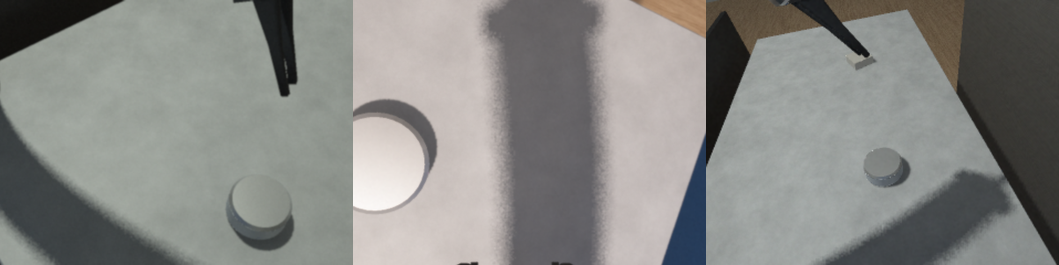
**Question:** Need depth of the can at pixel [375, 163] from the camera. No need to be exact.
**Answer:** around 37 centimeters

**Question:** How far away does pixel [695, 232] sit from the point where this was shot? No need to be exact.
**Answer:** around 76 centimeters

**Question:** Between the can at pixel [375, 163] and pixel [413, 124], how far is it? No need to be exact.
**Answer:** around 6 centimeters

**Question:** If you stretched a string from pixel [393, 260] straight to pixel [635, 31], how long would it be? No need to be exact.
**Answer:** around 33 centimeters

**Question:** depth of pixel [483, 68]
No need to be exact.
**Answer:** around 43 centimeters

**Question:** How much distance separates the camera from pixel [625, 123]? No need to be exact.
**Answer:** around 46 centimeters

